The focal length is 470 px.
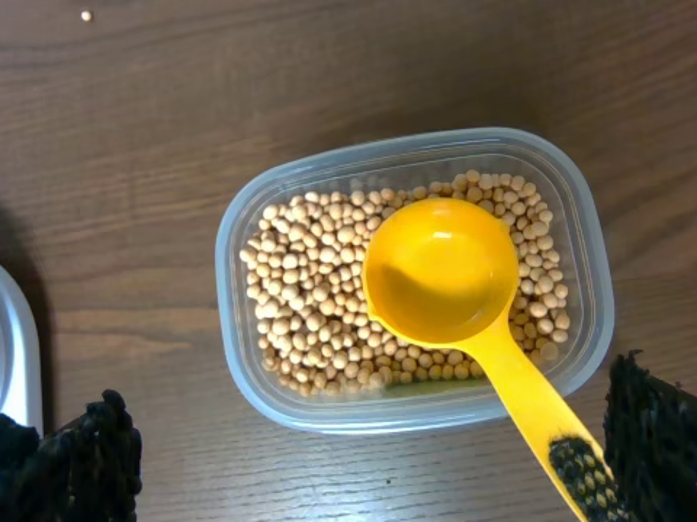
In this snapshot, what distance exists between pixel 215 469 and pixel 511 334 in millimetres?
186

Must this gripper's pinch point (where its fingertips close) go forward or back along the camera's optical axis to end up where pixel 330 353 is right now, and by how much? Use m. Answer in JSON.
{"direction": "forward", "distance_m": 0.118}

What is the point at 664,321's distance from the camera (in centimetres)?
24.4

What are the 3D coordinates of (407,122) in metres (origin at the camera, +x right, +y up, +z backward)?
(0.035, 0.082, -0.277)

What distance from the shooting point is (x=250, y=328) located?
208mm

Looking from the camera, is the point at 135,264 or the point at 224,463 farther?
the point at 135,264

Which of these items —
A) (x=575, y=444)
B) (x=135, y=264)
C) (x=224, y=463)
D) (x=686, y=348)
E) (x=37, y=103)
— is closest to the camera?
(x=575, y=444)

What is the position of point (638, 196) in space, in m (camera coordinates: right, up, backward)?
(0.158, 0.035, -0.254)

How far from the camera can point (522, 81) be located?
0.883 ft

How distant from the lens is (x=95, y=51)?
314mm

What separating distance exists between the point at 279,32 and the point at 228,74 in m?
0.041

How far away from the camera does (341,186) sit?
0.220 m

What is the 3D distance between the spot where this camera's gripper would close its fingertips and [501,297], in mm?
115

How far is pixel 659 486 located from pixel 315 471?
222 millimetres

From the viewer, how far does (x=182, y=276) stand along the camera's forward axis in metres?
0.288

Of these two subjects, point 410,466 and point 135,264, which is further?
point 135,264

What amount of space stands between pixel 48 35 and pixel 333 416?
321 mm

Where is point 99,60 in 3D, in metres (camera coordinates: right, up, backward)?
(-0.166, 0.134, -0.313)

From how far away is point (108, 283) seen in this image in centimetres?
29.6

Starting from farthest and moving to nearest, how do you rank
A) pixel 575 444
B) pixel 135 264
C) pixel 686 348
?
pixel 135 264, pixel 686 348, pixel 575 444

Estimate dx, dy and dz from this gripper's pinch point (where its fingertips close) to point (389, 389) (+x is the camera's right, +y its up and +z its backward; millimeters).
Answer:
(17, -21, -110)

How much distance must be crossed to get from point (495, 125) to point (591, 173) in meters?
0.059

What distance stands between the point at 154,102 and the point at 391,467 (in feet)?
0.872

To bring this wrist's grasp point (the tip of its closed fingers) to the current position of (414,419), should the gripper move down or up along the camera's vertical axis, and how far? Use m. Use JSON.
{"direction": "down", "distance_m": 0.030}

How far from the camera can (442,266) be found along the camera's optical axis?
0.698 feet

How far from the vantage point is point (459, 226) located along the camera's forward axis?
20.9cm

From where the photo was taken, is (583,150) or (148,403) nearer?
(583,150)
